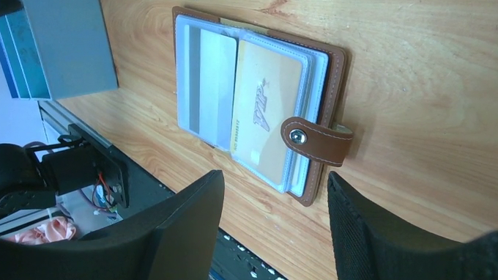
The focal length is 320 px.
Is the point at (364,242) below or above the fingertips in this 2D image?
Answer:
Below
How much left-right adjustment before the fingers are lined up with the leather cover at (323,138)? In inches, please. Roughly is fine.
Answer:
1 in to the right
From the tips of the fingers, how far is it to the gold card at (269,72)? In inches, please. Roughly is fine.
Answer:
Around 3 in
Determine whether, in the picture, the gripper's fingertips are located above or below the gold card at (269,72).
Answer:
Below
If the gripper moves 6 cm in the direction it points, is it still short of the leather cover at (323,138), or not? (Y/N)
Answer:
N
